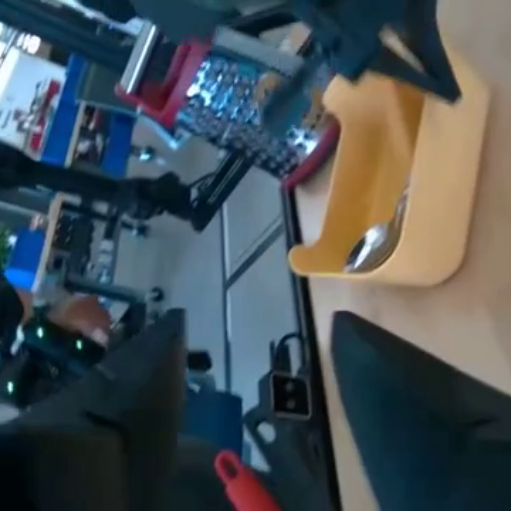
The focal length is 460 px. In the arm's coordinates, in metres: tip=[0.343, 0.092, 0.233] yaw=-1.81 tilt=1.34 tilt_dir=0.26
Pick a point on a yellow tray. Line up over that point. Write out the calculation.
Yellow tray: pixel (392, 185)
Spot straight below the gripper: right of the picture
Offset right in the picture ≈ -0.124 m
Offset up in the picture ≈ 0.275 m
Picture right, in the arm's axes = (cos(yaw), sin(yaw)) = (cos(-1.81), sin(-1.81)) = (-0.237, -0.972)
Picture up, in the arm's axes = (-sin(yaw), cos(yaw)) = (0.972, -0.237)
Move = offset right · picture right + offset up · picture up = -0.124 · (-0.237, -0.972) + 0.275 · (0.972, -0.237) = (0.297, 0.055) m
Target = tip + move = (0.343, 0.092) + (0.297, 0.055) = (0.640, 0.147) m
Length of the move = √(0.297² + 0.055²) = 0.302 m
Lined up to begin with (within 0.02 m)? 0.302 ≥ 0.02, so no
